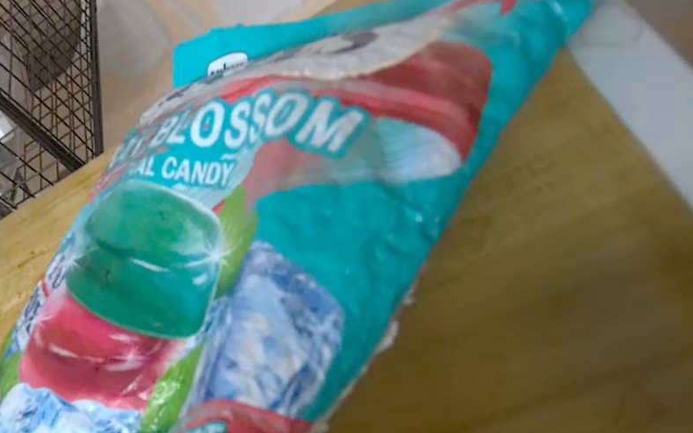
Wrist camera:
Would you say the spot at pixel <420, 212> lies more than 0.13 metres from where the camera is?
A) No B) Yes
A

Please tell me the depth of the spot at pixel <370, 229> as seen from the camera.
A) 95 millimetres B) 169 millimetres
A

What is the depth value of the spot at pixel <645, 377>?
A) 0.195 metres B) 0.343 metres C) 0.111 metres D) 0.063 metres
C

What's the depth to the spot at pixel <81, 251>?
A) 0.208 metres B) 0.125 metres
B

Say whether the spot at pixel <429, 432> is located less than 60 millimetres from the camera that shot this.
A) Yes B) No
B

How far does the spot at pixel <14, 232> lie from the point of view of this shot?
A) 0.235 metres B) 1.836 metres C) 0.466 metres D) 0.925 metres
A

